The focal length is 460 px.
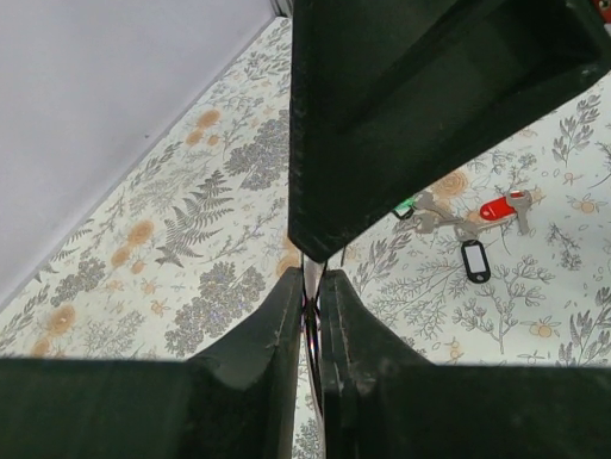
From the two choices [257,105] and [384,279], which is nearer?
[384,279]

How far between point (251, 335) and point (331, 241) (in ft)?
0.11

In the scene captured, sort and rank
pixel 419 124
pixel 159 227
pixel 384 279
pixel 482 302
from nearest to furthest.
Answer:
pixel 419 124 < pixel 482 302 < pixel 384 279 < pixel 159 227

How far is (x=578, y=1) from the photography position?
7.8cm

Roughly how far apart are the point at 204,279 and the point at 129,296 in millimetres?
105

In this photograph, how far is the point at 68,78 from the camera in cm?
64.1

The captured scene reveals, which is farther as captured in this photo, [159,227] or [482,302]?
[159,227]

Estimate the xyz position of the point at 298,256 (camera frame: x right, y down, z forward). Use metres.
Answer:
(-0.008, 0.031, 0.529)

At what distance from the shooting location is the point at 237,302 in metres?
0.52

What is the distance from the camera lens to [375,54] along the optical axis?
0.308ft

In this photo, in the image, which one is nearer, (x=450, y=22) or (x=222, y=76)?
(x=450, y=22)

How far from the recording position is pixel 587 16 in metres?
0.08

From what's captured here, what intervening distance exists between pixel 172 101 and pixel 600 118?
2.053ft

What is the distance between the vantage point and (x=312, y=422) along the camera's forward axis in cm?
42.2

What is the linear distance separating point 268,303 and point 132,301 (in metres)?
0.51

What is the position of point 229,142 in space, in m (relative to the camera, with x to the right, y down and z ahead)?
(-0.112, -0.128, 0.685)

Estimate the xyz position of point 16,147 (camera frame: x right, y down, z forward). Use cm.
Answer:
(-38.4, -10.9, 61.9)

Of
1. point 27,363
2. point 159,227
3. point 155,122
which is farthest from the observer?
point 155,122

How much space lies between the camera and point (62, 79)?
24.98 inches

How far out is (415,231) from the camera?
0.49 meters

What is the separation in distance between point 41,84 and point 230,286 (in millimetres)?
379

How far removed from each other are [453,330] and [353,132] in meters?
0.36

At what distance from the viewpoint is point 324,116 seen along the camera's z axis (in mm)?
100
